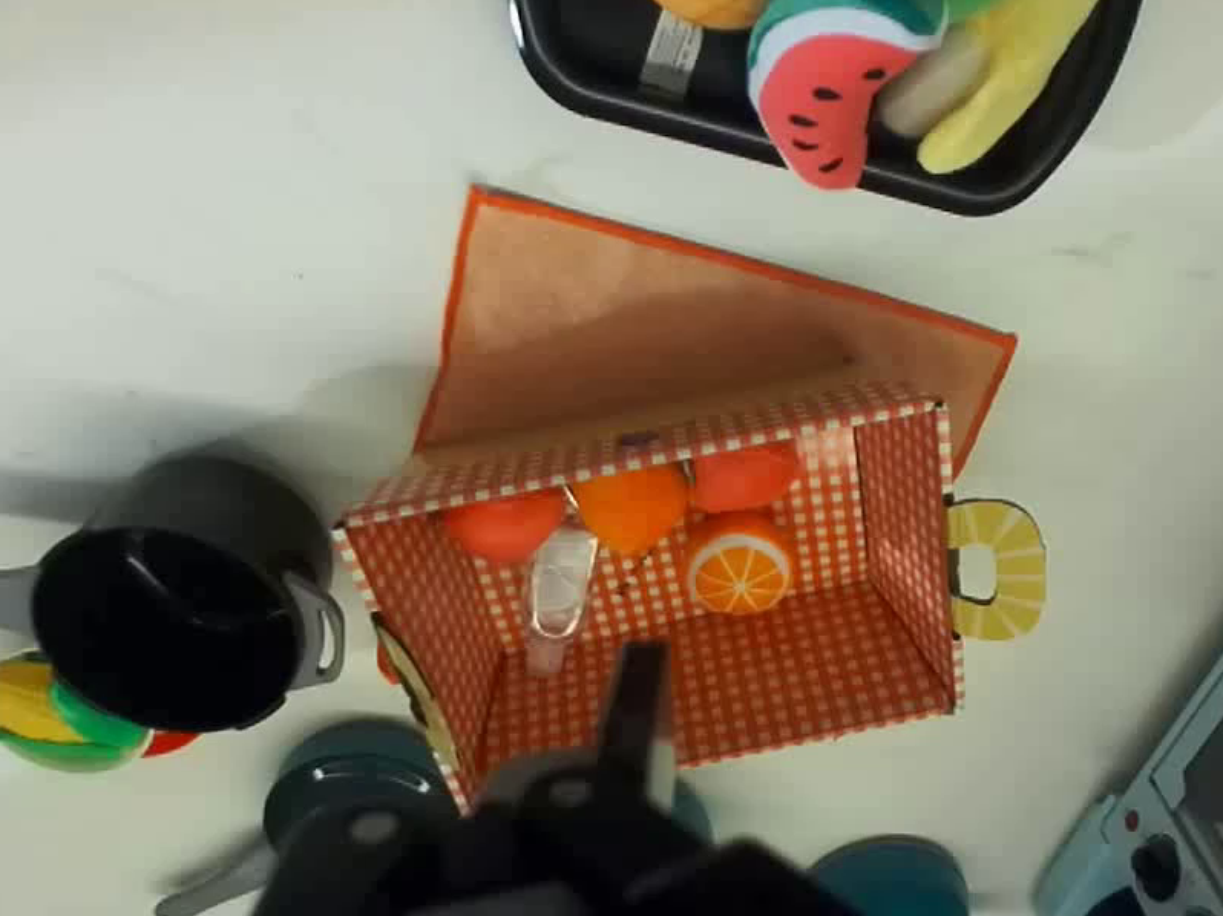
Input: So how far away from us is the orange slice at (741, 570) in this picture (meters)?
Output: 0.565 meters
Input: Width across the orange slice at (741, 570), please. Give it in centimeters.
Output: 5.4 centimeters
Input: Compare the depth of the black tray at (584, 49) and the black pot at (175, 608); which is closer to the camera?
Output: the black tray
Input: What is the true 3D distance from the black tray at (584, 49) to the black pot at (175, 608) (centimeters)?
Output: 34.8 centimeters
